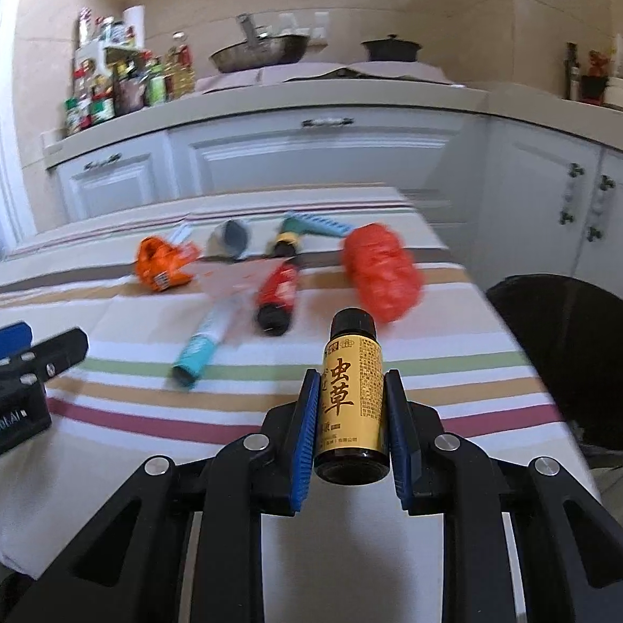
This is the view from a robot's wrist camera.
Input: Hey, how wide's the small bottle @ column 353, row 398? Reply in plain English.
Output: In reality, the small bottle @ column 353, row 398 is 2.1 centimeters wide.
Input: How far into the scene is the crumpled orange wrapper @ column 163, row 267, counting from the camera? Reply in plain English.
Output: Along the camera's viewing axis, the crumpled orange wrapper @ column 163, row 267 is 22.3 centimeters out.
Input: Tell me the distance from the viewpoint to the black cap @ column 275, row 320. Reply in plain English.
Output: Relative to the camera, the black cap @ column 275, row 320 sits at a depth of 18.6 centimeters.
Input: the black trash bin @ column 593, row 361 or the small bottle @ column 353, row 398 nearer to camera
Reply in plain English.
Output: Of the black trash bin @ column 593, row 361 and the small bottle @ column 353, row 398, the camera is closer to the small bottle.
